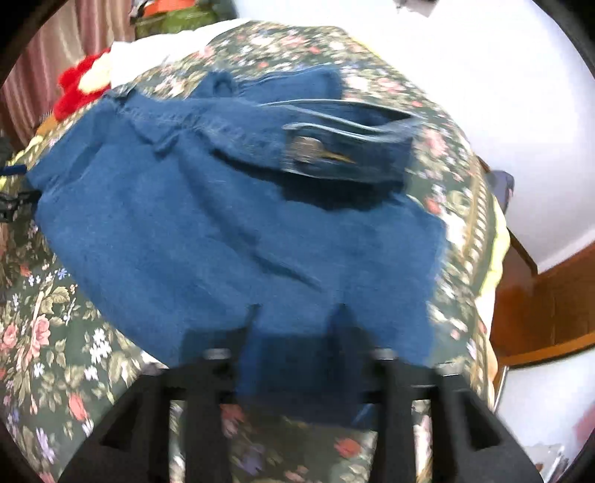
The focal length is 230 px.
Operator: What's the range from the camera to point (x=215, y=288)? (Unit: inches) Format: JSON
Robot: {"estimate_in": 5.6}
Operator: Quick one: depth of point (x=184, y=109)? (Unit: inches) Format: JSON
Robot: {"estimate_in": 7.3}
Operator: I'm checking: point (x=354, y=232) further than 4 in from the camera? Format: JSON
Robot: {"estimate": true}
Operator: Is the gap between the camera and point (x=121, y=230) smaller than 4 in? Format: JSON
Robot: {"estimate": false}
Operator: Range to point (x=418, y=307)? (Unit: inches) Format: JSON
Robot: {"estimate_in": 5.5}
